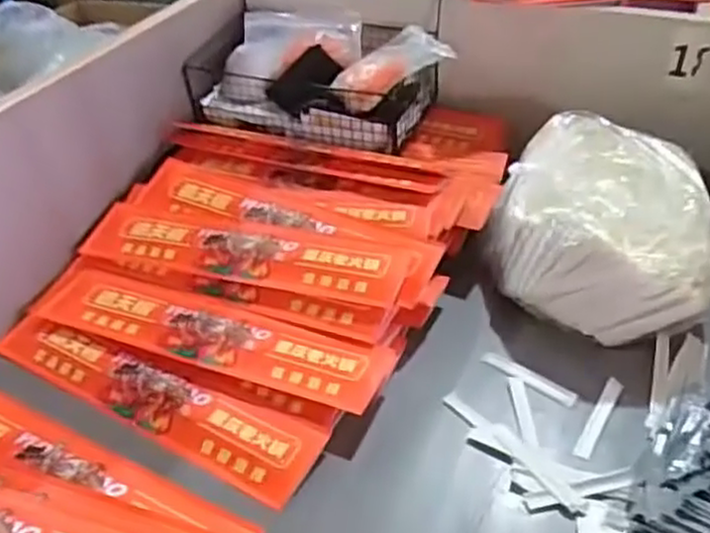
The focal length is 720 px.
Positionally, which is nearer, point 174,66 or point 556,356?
point 556,356

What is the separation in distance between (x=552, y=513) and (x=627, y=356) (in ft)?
0.60

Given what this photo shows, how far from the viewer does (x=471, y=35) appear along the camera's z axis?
0.85 m

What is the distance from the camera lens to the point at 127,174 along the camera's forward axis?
0.80 m

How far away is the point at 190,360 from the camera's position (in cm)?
62.9

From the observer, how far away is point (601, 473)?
55.0 centimetres

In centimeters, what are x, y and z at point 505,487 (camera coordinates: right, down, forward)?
(11.4, 16.8, 54.3)

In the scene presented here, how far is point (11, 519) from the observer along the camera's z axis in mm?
467

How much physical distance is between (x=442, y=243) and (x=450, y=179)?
85 mm

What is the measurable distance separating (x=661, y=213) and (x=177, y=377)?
0.46 metres

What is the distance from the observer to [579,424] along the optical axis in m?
0.59

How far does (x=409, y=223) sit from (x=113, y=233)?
30.8 centimetres

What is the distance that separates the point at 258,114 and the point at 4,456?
1.535 ft

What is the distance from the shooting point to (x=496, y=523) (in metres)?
0.52

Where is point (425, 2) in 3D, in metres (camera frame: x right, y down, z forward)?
(0.082, -0.308, 0.844)

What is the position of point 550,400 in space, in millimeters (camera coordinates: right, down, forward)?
(166, 114, 610)

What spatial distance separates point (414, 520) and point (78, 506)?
0.23m

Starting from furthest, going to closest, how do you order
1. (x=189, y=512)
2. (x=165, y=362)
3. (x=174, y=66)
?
(x=174, y=66) → (x=165, y=362) → (x=189, y=512)

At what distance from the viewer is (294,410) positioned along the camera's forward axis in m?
0.59

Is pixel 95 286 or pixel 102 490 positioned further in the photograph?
pixel 95 286

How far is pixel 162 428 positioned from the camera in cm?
59.7

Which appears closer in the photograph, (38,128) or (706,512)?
(706,512)

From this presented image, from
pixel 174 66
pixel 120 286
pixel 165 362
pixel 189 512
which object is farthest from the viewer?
pixel 174 66
